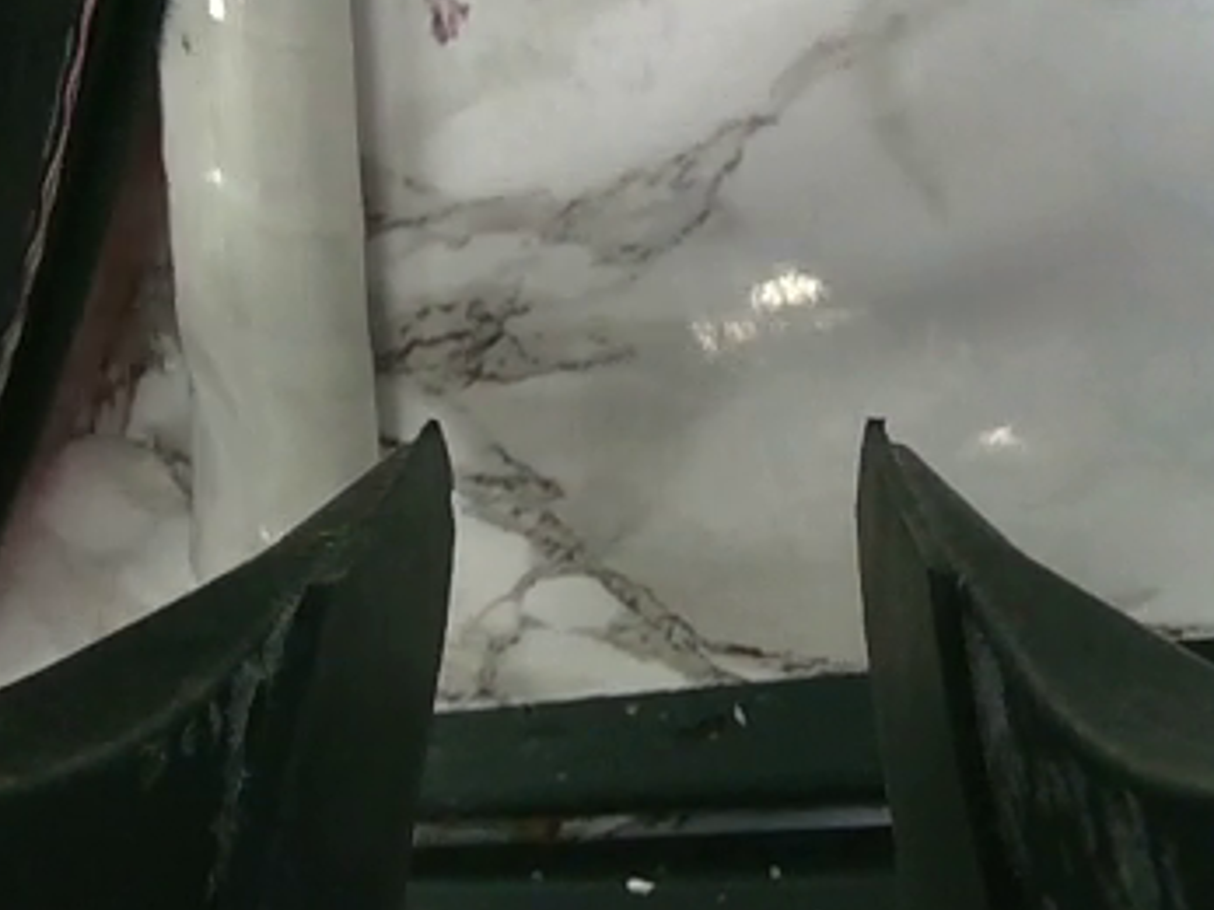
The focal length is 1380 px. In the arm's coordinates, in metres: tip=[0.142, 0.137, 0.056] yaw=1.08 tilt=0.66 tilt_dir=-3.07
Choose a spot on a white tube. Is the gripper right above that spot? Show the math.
White tube: pixel (260, 68)
Spot straight below the gripper: (786, 347)
Offset right in the image ≈ -0.064 m
Offset up in the image ≈ 0.039 m
Image right, in the arm's axes = (cos(yaw), sin(yaw)) = (cos(1.08), sin(1.08)) = (0.471, 0.882)
Image up, in the arm's axes = (-sin(yaw), cos(yaw)) = (-0.882, 0.471)
Move = offset right × image right + offset up × image up = -0.064 × (0.471, 0.882) + 0.039 × (-0.882, 0.471) = (-0.065, -0.038) m
Goal = tip + move = (0.142, 0.137) + (-0.065, -0.038) = (0.077, 0.099) m
Length of the move = √((-0.065)² + (-0.038)²) = 0.075 m
Lined up (within 0.02 m)? 0.075 ≥ 0.02, so no
